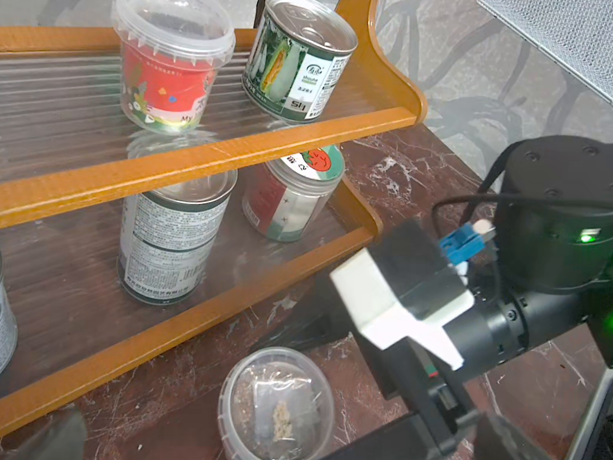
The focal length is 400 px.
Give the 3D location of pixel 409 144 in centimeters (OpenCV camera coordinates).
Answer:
(17.7, -14.2, 70.8)

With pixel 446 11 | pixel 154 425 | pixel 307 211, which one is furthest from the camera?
pixel 446 11

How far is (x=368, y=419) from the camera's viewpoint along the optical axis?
37.1 centimetres

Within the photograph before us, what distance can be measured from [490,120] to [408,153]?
0.20m

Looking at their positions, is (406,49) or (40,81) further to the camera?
(406,49)

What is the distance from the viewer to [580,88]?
2.198 feet

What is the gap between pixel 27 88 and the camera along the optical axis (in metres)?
0.23

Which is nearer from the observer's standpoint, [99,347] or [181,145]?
[181,145]

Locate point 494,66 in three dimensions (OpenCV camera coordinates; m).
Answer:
(0.337, -0.279, 0.740)

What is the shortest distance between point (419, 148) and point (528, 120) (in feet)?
0.65

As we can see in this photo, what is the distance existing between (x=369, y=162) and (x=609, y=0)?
39.7cm

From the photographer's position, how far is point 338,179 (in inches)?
15.29

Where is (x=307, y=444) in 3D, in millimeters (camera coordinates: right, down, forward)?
(-1, 116, 239)

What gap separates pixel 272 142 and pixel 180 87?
7.9 centimetres

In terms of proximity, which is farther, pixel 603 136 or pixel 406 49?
pixel 406 49

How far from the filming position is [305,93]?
0.30 meters

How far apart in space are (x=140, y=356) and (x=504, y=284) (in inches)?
9.81

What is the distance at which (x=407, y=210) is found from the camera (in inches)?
23.16

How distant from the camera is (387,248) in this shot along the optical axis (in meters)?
0.17

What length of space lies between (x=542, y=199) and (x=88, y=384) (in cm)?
29.2

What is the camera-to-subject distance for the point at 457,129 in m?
0.81

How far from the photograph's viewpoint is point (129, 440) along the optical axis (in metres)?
0.28

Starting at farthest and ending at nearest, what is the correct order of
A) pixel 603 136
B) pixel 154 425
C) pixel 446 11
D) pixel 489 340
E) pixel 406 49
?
pixel 406 49
pixel 446 11
pixel 603 136
pixel 154 425
pixel 489 340
